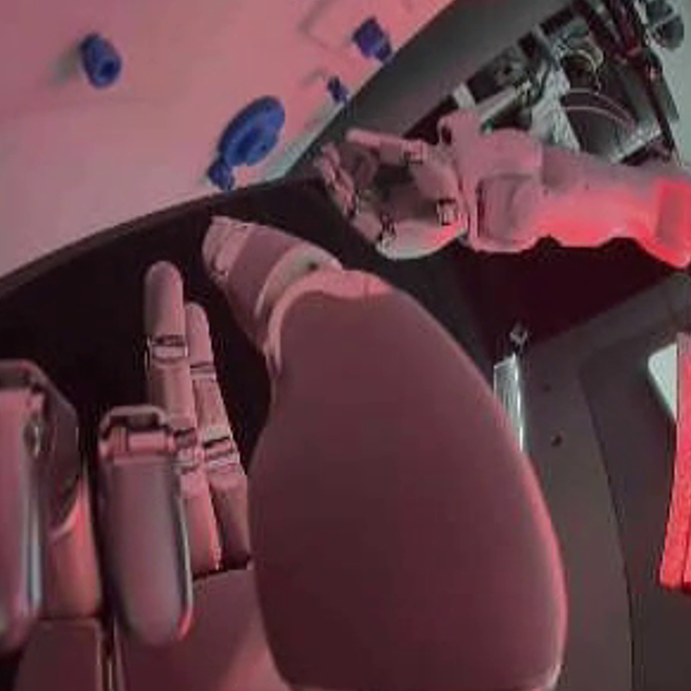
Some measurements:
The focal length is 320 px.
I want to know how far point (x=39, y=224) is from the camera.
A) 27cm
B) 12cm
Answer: B
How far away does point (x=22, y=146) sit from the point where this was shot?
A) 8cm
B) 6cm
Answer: A
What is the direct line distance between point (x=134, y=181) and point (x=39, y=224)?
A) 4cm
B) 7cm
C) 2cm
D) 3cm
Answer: B
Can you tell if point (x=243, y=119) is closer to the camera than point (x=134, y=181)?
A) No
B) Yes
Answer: A
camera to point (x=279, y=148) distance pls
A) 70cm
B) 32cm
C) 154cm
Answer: B
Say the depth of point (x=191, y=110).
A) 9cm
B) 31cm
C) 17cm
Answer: C
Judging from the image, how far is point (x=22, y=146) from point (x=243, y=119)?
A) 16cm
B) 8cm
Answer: A
